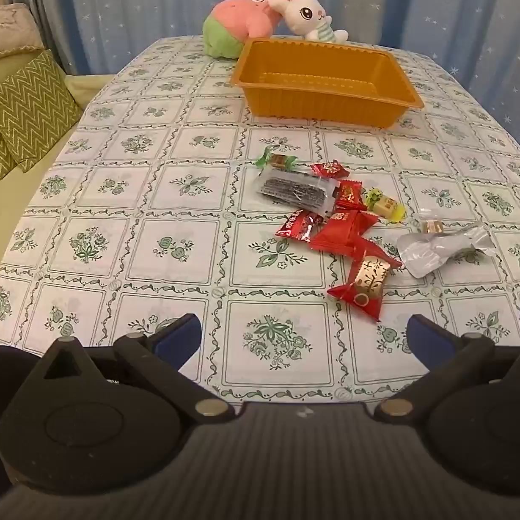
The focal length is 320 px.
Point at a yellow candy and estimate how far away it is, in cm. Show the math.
Pixel: (385, 204)
Edges: (364, 194), (404, 218)
Size in the image = √((404 - 364)² + (218 - 194)²) = 47 px
True size ≈ 5.4 cm
Depth = focal length · true size / size in the image = 320 · 5.4 / 47 = 36.8 cm
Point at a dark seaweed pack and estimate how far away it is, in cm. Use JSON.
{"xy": [294, 191], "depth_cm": 32.5}
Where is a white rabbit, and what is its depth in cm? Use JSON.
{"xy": [309, 15], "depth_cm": 54.0}
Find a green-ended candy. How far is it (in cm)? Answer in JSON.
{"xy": [277, 161], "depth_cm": 36.2}
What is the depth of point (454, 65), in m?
0.843
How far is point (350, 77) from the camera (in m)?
0.543
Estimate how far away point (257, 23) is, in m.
0.501
